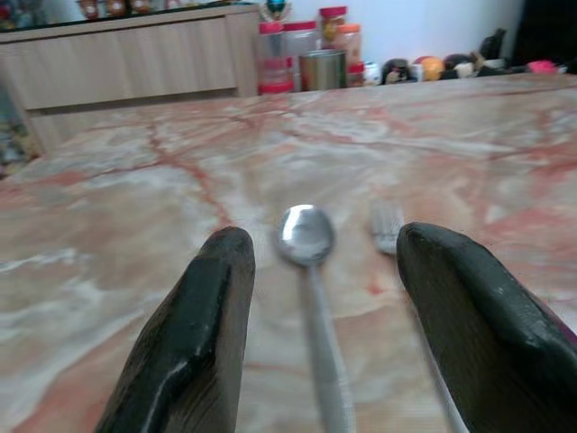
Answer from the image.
<question>Distance of pixel (420, 205) from the lens, in mm?</question>
<answer>298 mm</answer>
<question>Would you say pixel (453, 383) or pixel (15, 270) is farther from the camera?</question>
<answer>Pixel (15, 270)</answer>
<question>Which object, pixel (163, 218) or pixel (24, 320), has more distance to the camera?</question>
<answer>Pixel (163, 218)</answer>
<question>I need to know which is nearer the camera, pixel (400, 130) or pixel (523, 227).</question>
<answer>Pixel (523, 227)</answer>
<question>Let me check the distance from pixel (420, 205) to pixel (453, 383). I need it in mm.</question>
<answer>240 mm</answer>
<question>From pixel (24, 320), how far is pixel (523, 227), in mm?</question>
<answer>343 mm</answer>
